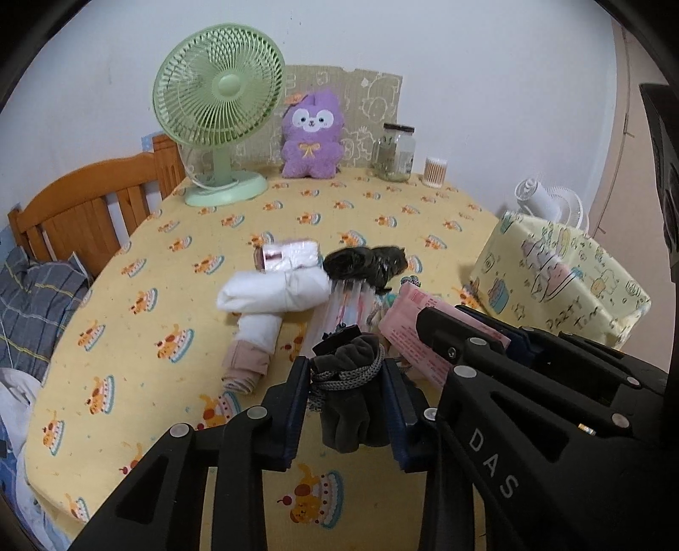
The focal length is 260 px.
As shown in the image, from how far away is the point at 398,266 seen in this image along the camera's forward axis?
26.8 cm

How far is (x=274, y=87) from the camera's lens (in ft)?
1.031

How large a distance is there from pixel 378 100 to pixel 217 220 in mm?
496

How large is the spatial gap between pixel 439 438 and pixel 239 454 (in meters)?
0.056

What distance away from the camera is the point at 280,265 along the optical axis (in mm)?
211

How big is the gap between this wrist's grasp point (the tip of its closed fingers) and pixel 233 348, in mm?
85

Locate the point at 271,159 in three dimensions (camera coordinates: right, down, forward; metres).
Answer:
(-0.180, -0.348, 0.584)

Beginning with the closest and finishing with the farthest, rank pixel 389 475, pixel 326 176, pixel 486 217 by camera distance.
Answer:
pixel 389 475
pixel 486 217
pixel 326 176

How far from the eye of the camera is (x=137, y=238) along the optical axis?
313 millimetres

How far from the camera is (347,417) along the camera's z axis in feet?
0.342

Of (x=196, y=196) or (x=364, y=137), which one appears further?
(x=364, y=137)

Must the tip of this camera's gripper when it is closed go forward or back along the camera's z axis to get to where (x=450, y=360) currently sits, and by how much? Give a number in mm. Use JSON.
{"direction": "back", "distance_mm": 26}

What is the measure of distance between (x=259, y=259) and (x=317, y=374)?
140mm

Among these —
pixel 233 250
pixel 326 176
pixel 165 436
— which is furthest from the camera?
pixel 326 176

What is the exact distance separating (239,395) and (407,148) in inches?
22.80

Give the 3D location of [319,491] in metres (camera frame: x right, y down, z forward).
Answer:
(-0.013, 0.113, 0.120)

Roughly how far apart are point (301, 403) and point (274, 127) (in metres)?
0.650

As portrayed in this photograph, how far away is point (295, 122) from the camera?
0.471 m

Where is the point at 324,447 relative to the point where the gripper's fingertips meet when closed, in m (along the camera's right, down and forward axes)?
(-0.011, 0.059, 0.011)

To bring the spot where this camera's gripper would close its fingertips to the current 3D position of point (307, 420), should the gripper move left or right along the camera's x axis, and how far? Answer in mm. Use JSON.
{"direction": "left", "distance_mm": 22}

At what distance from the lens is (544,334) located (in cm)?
9.8

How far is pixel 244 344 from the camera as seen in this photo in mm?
173

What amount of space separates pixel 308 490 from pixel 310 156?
55.8cm

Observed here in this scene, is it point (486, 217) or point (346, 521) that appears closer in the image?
point (346, 521)

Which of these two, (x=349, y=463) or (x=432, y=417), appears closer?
(x=432, y=417)

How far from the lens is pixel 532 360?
0.299 feet

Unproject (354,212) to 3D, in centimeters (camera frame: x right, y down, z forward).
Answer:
(2.0, -13.4, 40.2)
